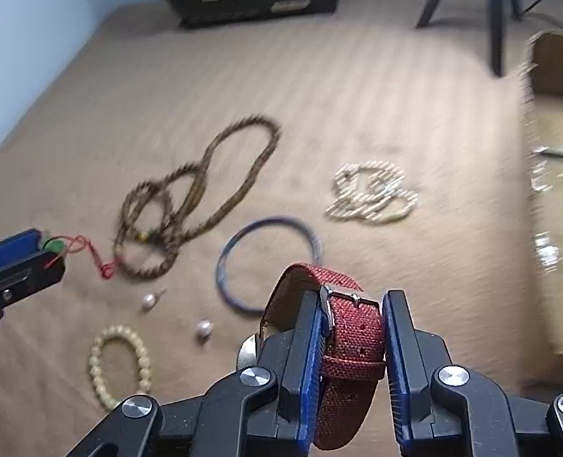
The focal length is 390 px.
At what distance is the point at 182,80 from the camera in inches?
16.54

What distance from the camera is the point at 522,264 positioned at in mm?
202

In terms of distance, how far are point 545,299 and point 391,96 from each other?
237mm

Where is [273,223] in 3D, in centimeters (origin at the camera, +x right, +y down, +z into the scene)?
(-0.6, -0.3, 27.1)

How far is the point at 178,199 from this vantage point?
312 mm

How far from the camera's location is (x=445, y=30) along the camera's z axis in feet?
1.189

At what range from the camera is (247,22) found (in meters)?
0.471

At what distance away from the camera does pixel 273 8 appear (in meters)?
0.443

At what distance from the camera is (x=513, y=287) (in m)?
0.197

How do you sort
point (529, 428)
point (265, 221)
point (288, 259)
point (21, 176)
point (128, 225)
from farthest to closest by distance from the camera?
point (21, 176) > point (128, 225) > point (265, 221) > point (288, 259) > point (529, 428)

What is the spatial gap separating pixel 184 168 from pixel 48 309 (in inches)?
6.81

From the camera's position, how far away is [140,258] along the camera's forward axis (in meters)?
0.287

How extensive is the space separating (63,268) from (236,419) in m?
0.158

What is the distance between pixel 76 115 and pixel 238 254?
0.347 m

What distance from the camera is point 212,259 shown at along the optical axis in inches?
10.54

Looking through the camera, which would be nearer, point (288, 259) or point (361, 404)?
point (361, 404)

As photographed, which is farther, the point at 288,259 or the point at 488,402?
the point at 288,259

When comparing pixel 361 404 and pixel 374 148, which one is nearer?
pixel 361 404

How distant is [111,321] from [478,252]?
255 millimetres

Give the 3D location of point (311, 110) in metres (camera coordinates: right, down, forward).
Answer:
(0.025, -0.103, 0.331)

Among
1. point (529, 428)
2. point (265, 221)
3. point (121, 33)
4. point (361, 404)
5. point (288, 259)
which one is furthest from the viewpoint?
point (121, 33)

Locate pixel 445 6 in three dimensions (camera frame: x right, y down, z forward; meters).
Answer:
(0.190, -0.271, 0.389)

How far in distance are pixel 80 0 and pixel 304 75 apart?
512mm
